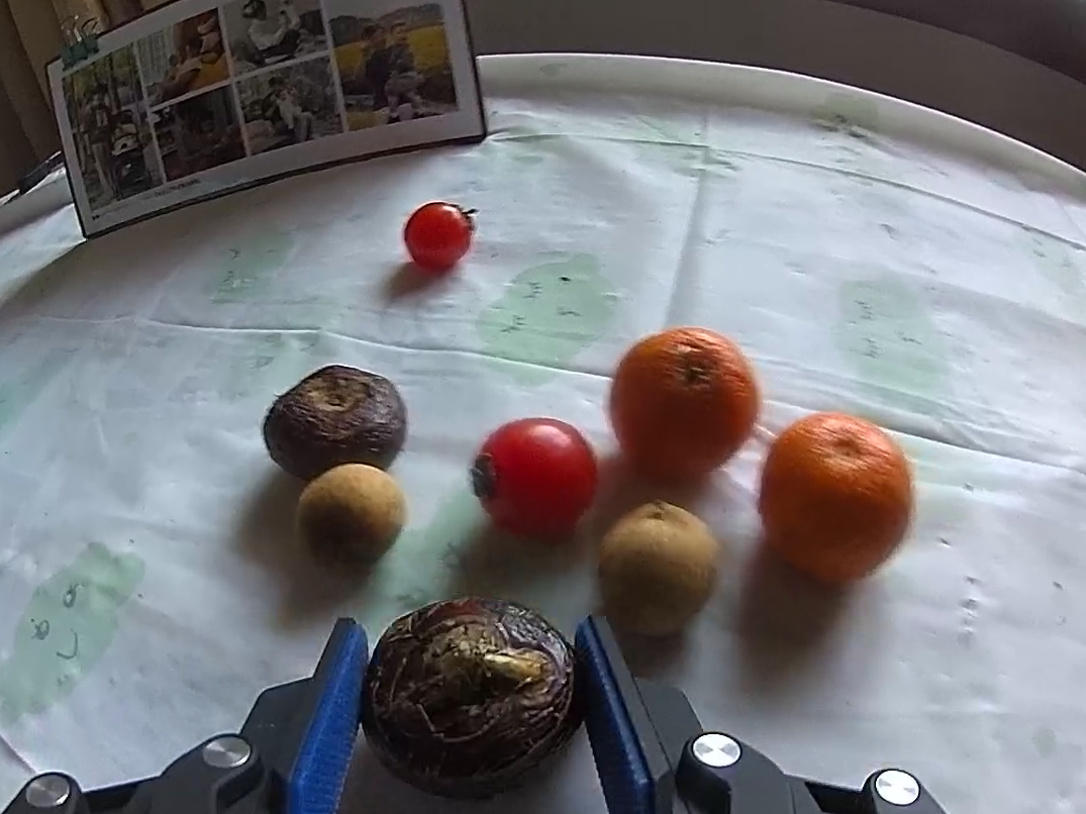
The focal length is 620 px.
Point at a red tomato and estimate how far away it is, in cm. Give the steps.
Pixel: (536, 477)
Edges: (475, 457), (594, 497)
Size in pixels = √((594 − 475)² + (497 − 457)²) = 126 px
Actual size ≈ 2.9 cm
Depth = focal length × actual size / size in pixels = 620 × 2.9 / 126 = 14.3 cm
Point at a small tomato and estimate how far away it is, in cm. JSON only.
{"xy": [438, 234], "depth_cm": 22.7}
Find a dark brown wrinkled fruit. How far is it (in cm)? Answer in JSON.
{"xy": [467, 697], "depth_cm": 9.7}
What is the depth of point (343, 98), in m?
0.316
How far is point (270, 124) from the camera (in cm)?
32.5
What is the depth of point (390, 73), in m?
0.307
